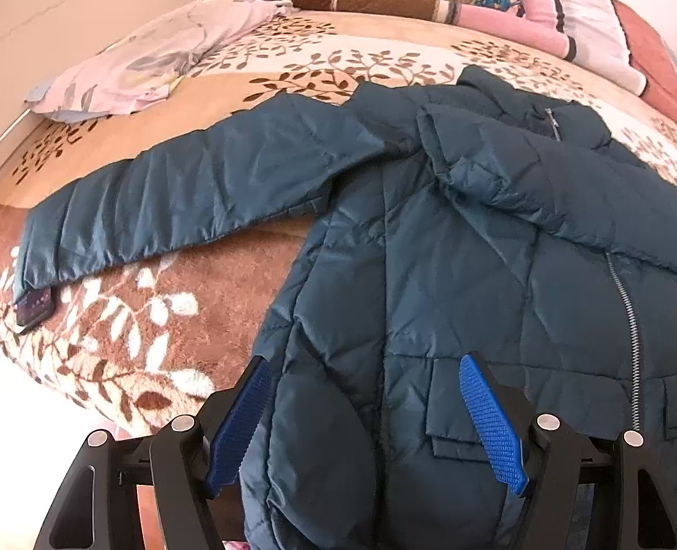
further back: the spot at pixel (216, 508) or the spot at pixel (207, 359) = the spot at pixel (207, 359)
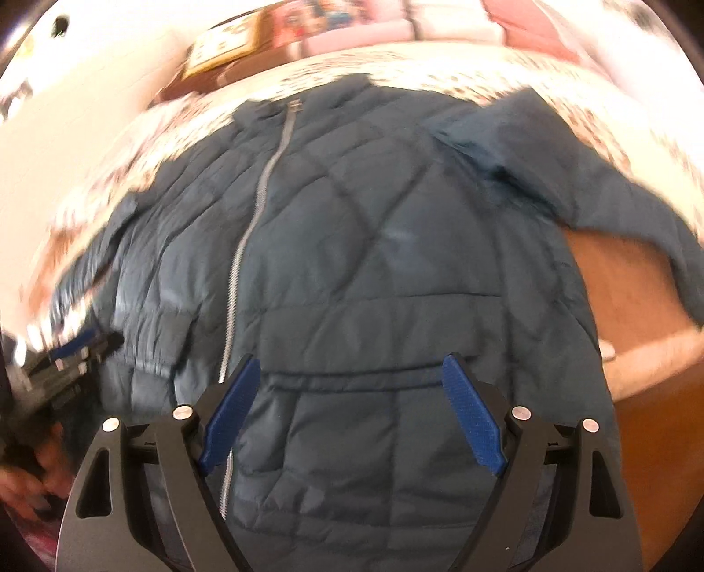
further back: the spot at pixel (426, 184) or the spot at pixel (308, 386) = the spot at pixel (426, 184)
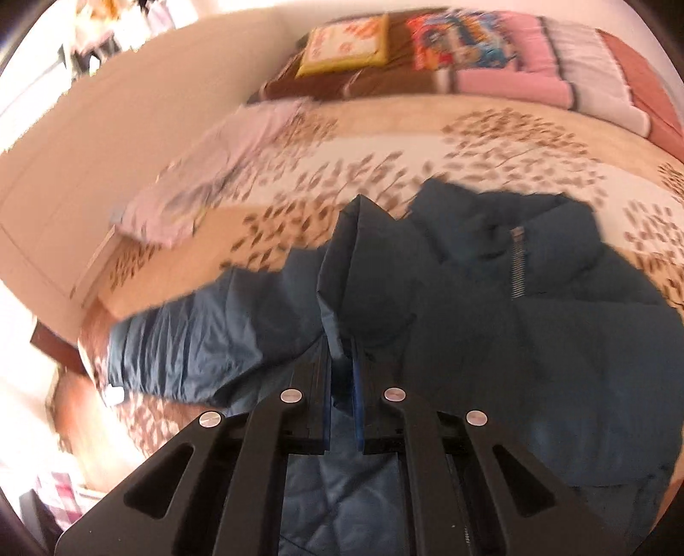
further back: the spot at pixel (241, 321) or the spot at pixel (235, 69) = the spot at pixel (235, 69)
